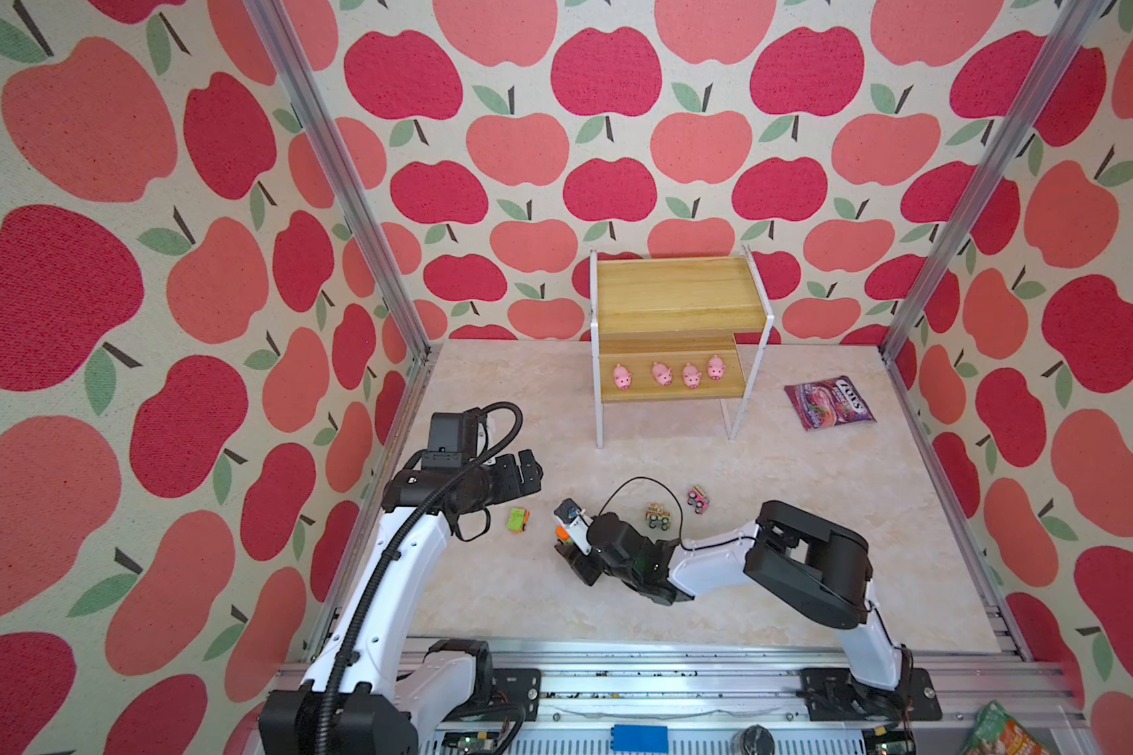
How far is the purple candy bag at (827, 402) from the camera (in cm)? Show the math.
Real size ≈ 15.8 cm
Edge pixels: (792, 407), (862, 398)
Size in pixels = √((862 − 792)² + (407 − 398)²) = 71 px
Focal length ≈ 490 px
Depth = focal length × real size ÷ size in pixels = 490 × 15.8 ÷ 71 = 109.0 cm
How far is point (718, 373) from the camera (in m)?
0.947
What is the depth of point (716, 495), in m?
0.977
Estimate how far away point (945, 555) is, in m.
0.903
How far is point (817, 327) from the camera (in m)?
1.240
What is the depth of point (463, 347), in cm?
124.9
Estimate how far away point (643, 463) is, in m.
1.025
